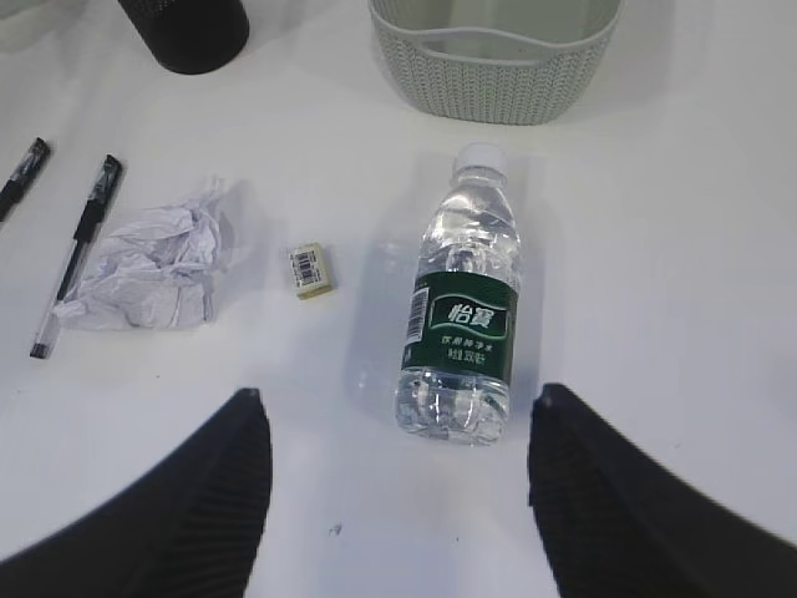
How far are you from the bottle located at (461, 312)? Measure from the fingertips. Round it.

I'd put it at 20 centimetres.

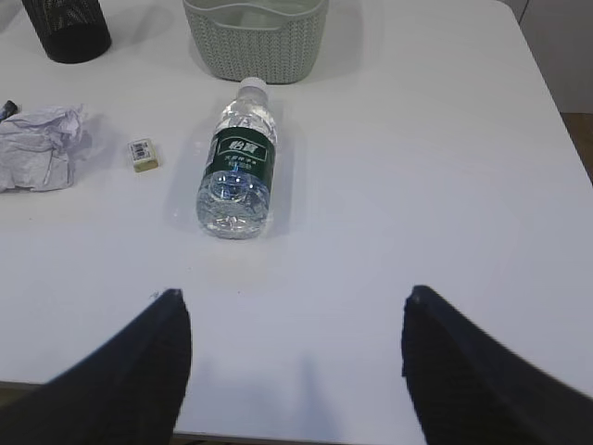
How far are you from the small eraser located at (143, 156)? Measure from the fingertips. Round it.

I'd put it at 36 centimetres.

